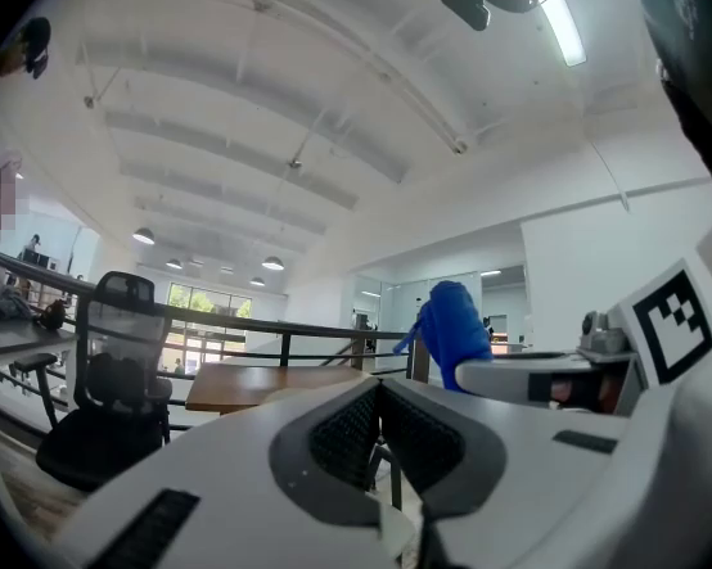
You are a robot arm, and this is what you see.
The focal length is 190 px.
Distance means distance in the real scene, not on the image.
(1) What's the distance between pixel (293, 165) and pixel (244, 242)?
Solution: Straight line: 457cm.
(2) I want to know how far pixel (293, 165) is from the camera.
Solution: Roughly 212cm.
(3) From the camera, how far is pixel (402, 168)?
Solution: The depth is 292cm.
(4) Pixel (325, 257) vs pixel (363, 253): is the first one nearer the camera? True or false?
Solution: false
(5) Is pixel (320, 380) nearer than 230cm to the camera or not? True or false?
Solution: true
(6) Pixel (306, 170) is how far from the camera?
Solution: Looks like 326cm.
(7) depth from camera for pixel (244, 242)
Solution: Its depth is about 575cm.
